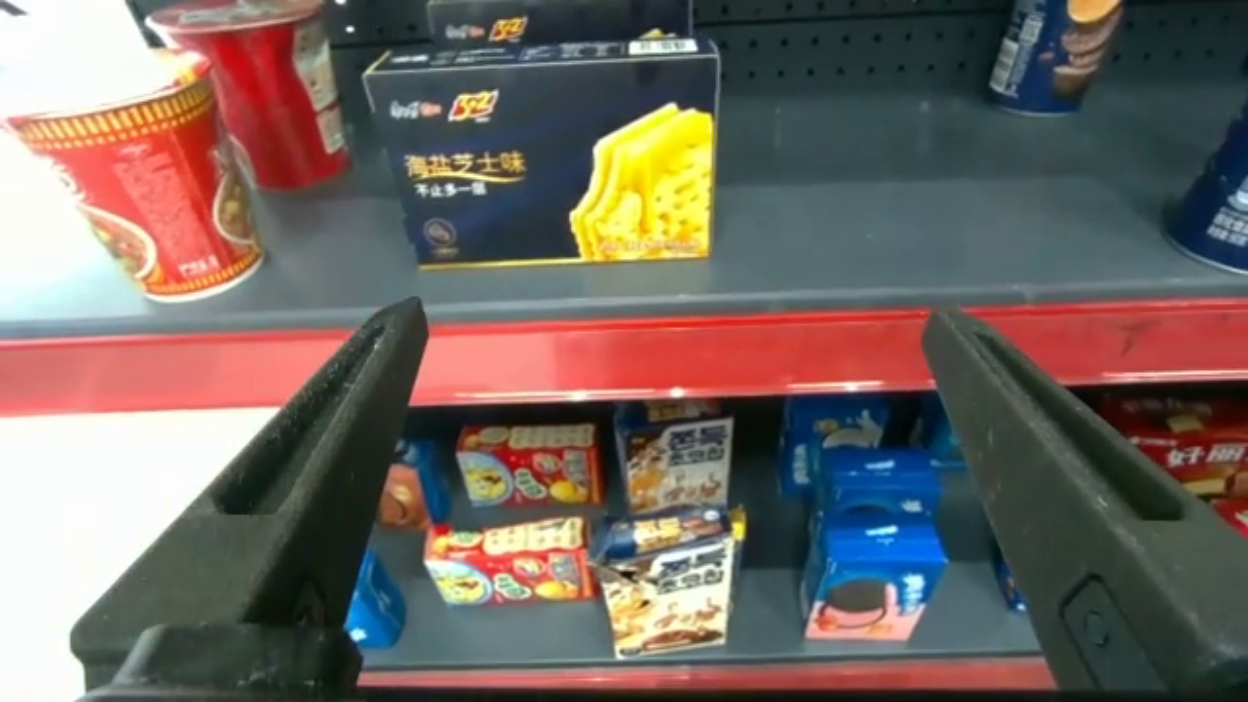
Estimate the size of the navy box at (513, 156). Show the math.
True size ~ 16.7 cm
Endpoints: (389, 163), (714, 146)
Size in the image = sqrt((714 - 389)**2 + (163 - 146)**2) = 325 px
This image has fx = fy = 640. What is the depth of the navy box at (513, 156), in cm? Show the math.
Depth = focal length * true size / size in the image = 640 * 16.7 / 325 = 32.9 cm
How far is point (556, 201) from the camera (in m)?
0.335
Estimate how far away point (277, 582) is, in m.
0.071
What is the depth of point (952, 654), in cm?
58.9
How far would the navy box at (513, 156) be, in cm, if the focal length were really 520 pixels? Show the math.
Depth = focal length * true size / size in the image = 520 * 16.7 / 325 = 26.7 cm
